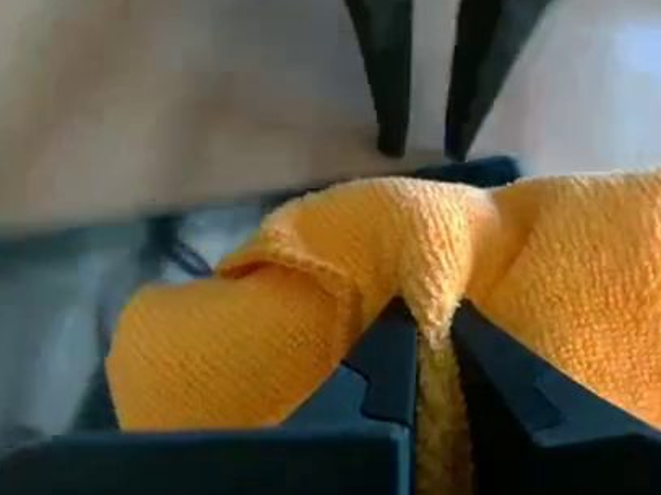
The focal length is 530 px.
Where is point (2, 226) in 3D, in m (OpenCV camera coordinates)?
(-0.086, -0.006, 0.150)

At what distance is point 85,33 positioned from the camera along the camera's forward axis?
0.559 ft

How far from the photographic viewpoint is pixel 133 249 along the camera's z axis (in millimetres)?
155

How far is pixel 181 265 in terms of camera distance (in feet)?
0.515

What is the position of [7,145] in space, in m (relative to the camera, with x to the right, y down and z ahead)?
(-0.089, -0.029, 0.156)

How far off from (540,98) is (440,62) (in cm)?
4.5

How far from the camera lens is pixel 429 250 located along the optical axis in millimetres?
97

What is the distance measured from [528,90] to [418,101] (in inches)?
2.03

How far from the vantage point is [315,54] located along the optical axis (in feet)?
0.616

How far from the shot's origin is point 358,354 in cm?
7.9

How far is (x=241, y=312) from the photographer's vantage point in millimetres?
106

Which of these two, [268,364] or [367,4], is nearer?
[268,364]

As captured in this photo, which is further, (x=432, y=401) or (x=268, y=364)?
(x=268, y=364)

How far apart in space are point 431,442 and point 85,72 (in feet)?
0.491

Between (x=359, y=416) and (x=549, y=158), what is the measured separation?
0.170 meters

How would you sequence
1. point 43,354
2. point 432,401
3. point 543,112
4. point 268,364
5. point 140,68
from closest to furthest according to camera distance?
point 432,401, point 268,364, point 43,354, point 140,68, point 543,112

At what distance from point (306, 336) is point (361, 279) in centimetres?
1.5

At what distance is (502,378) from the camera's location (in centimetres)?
6.9

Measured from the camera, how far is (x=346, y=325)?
0.102 meters

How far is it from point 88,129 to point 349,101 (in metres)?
0.083

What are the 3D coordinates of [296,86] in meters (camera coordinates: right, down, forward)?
(-0.011, -0.055, 0.182)

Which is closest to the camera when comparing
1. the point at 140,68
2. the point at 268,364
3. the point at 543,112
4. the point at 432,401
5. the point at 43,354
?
the point at 432,401

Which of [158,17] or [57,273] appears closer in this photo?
[57,273]
